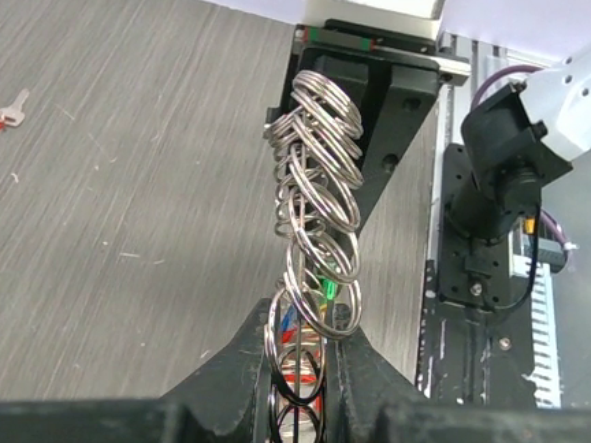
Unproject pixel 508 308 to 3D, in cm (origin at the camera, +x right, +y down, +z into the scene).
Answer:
(19.8, 8.1, 49.1)

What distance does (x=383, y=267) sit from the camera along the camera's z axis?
509 mm

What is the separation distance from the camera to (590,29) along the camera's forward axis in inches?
27.25

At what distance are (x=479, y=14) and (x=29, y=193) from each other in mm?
589

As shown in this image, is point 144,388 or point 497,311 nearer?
point 144,388

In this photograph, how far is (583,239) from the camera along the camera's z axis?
22.25 inches

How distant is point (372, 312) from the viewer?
18.89 inches

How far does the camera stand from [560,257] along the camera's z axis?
0.54 metres

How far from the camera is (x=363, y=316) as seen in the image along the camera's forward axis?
475 millimetres

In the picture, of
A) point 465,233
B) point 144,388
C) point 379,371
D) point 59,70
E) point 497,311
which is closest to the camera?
point 379,371

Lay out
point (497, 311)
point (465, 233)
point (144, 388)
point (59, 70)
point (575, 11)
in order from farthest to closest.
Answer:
point (575, 11)
point (59, 70)
point (465, 233)
point (497, 311)
point (144, 388)

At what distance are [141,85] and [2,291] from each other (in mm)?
271

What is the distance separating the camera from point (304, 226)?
0.11m

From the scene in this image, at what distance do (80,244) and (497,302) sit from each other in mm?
383

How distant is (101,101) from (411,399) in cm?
56.3

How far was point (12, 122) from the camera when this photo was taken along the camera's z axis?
541 millimetres

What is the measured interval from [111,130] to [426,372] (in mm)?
387

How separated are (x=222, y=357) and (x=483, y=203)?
1.437 feet

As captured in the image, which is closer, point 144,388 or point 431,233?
point 144,388

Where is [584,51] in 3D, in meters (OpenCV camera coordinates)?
(0.219, -0.129, 0.406)

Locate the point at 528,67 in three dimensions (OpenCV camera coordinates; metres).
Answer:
(0.281, -0.185, 0.648)

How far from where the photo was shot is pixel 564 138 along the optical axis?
0.41 m

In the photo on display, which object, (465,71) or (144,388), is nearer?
(465,71)
